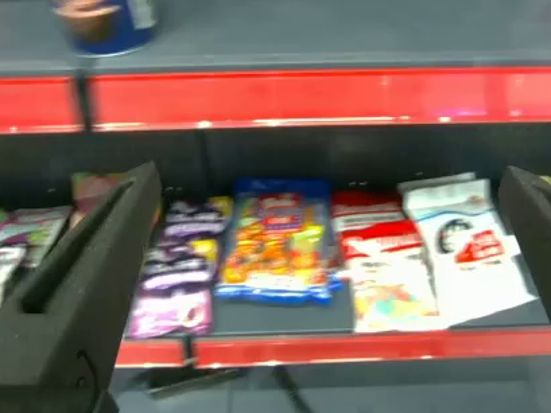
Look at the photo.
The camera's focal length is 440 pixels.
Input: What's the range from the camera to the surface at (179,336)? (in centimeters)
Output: 61.5 centimeters
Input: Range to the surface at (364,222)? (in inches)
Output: 27.6 inches
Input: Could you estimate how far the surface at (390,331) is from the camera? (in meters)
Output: 0.611 meters
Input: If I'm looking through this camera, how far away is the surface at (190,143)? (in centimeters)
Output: 74.5 centimeters
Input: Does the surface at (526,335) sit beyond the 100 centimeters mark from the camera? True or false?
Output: false
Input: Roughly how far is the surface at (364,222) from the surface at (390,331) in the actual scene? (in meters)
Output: 0.174 meters
